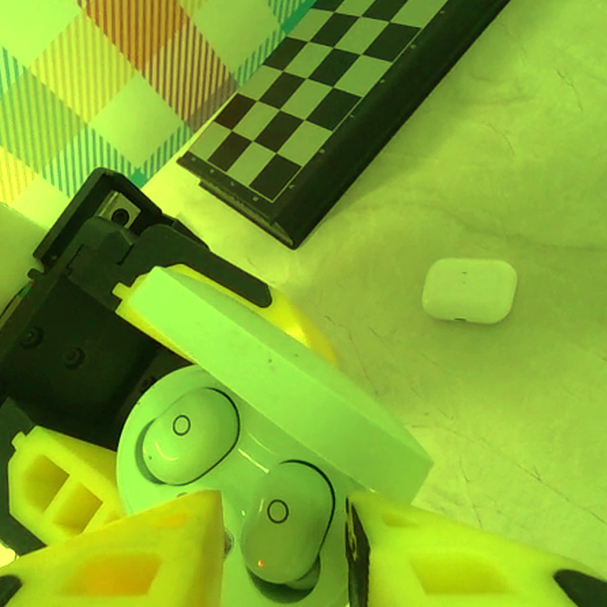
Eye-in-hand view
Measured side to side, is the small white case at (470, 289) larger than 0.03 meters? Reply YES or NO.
YES
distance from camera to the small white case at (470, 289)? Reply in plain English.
0.353 meters from the camera.
